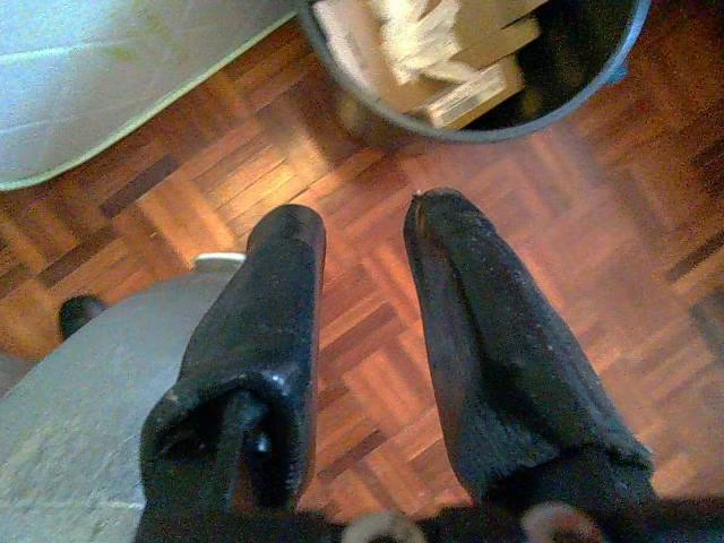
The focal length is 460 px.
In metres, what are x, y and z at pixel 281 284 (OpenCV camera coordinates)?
(-0.011, 0.003, 0.064)

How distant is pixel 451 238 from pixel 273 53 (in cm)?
63.3

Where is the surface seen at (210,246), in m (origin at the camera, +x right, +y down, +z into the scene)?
(-0.208, -0.027, 0.647)

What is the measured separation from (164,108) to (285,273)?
640 mm

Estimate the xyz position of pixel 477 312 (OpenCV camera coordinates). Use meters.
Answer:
(0.016, 0.006, 0.061)

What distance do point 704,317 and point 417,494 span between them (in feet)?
1.73

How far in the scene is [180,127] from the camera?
0.63 metres

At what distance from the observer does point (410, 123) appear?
0.38 meters

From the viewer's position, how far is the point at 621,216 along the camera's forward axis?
2.219 feet

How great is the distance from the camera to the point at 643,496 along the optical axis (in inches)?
2.42

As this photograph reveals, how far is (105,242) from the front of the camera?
2.093ft

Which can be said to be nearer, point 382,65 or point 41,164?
point 382,65

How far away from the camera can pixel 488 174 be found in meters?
0.66

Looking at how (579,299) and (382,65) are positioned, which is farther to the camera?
(579,299)

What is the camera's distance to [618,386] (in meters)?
0.71

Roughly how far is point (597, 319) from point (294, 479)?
0.74 meters

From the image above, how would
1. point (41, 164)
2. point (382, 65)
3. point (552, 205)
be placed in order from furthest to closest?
1. point (552, 205)
2. point (41, 164)
3. point (382, 65)

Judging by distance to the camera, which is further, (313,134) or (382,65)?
(313,134)

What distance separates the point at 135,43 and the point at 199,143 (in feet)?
0.59

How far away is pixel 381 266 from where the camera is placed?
2.196 feet

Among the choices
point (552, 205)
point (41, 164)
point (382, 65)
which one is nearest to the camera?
point (382, 65)

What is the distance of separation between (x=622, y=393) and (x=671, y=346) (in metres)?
0.10

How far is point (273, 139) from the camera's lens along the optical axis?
0.64m
